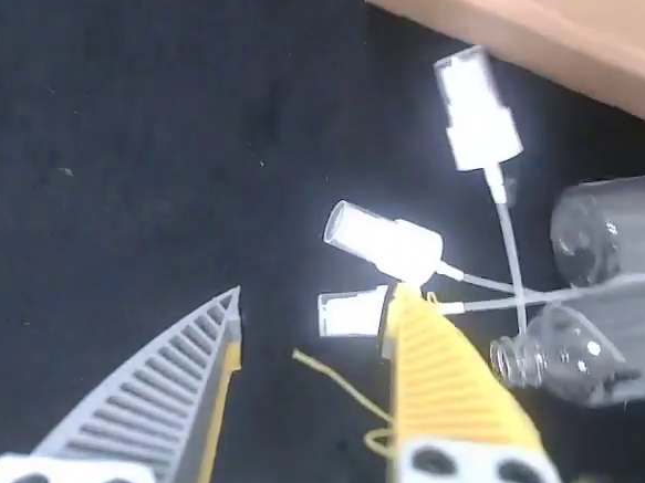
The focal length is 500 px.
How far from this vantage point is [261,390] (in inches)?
9.96

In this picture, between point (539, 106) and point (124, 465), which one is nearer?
point (124, 465)

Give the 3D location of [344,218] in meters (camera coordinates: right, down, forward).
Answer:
(0.010, -0.011, 0.237)

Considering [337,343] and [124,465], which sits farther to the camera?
[337,343]

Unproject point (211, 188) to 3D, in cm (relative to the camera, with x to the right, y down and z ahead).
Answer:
(-5.4, -2.6, 24.1)

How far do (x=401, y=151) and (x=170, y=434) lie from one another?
178mm

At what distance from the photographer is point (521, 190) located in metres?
0.232

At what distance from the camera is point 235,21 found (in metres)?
0.234

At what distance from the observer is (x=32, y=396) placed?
9.82 inches

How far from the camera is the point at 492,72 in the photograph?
226 millimetres

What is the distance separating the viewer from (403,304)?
0.131 metres

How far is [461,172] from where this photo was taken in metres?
0.233

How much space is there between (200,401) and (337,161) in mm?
160

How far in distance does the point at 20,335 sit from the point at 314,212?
15.8 centimetres

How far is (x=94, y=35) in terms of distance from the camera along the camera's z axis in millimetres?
239

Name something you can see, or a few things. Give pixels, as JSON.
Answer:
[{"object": "white plastic spray tops", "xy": [386, 242]}]

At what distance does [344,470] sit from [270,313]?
0.292 ft
